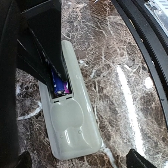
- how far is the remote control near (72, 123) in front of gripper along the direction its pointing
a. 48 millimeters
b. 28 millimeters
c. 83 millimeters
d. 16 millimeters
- b. 28 millimeters
